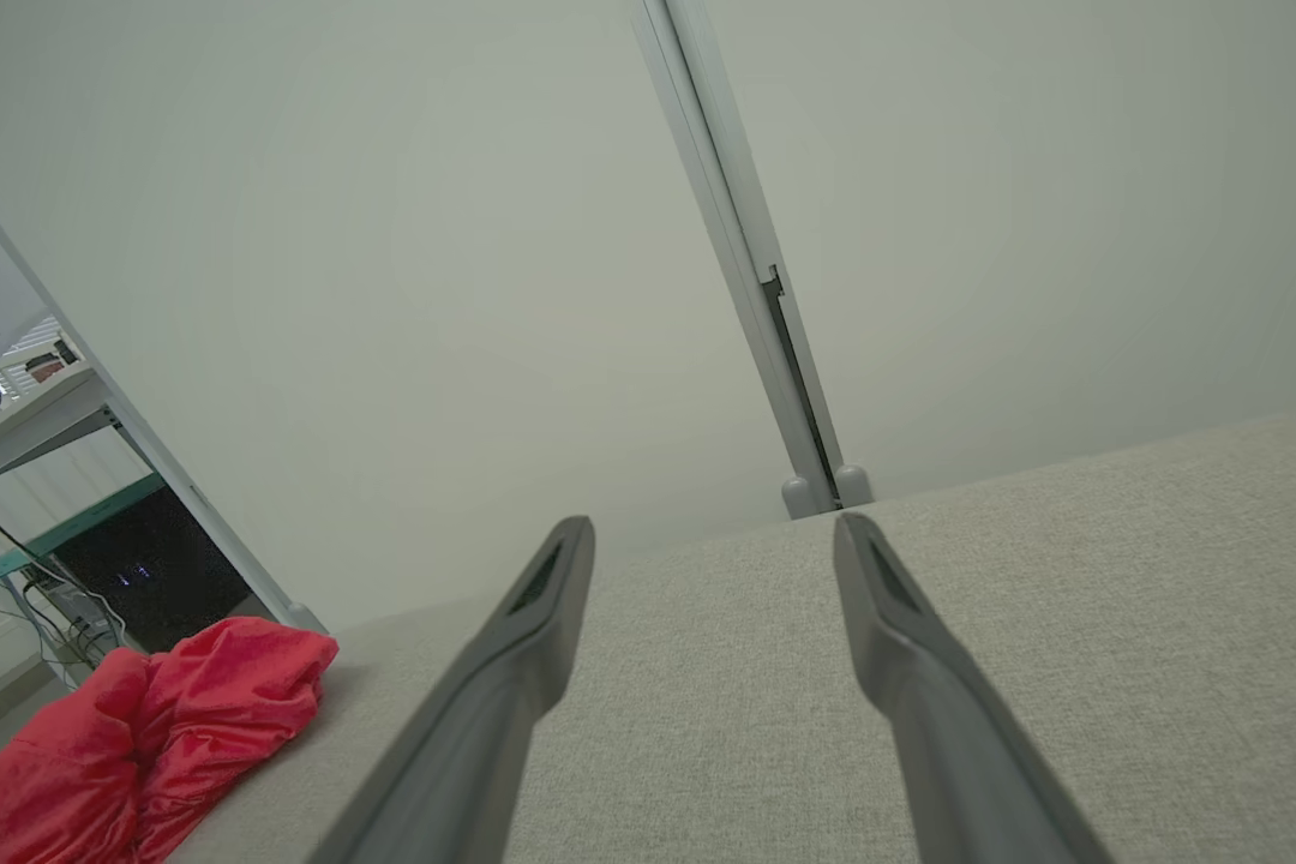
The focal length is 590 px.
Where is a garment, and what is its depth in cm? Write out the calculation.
Position in the image: (139, 719)
Edge pixels: (77, 690), (200, 820)
Size in the image = sqrt((200 - 77)^2 + (820 - 690)^2) = 179 px
Physical size ≈ 11.0 cm
Depth = focal length * physical size / size in the image = 590 * 11.0 / 179 = 36.3 cm
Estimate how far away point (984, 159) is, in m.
0.560
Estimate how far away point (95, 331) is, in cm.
84.9
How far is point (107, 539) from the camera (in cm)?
155.0
